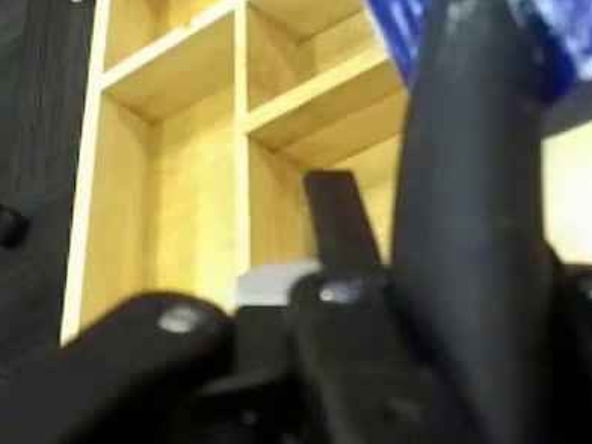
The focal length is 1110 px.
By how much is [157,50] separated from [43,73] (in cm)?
153.2

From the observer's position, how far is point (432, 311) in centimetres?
13.3

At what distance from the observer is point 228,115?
17.36 inches

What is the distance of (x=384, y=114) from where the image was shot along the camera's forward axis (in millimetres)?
370

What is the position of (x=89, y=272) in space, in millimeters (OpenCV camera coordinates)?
(-76, 18, 404)

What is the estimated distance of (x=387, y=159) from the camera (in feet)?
1.225

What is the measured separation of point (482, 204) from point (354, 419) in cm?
4.5

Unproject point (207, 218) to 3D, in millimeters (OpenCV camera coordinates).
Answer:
(-34, -2, 421)

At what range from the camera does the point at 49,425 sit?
0.102 metres

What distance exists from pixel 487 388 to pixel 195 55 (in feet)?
1.078

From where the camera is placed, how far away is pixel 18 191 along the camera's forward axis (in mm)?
1785

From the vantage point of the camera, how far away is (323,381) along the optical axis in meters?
0.104

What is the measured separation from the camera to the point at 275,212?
0.365 meters

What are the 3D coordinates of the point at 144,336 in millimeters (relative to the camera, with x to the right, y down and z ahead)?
(-16, 12, 117)

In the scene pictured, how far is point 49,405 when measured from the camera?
105mm

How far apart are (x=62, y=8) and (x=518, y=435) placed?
6.347 ft
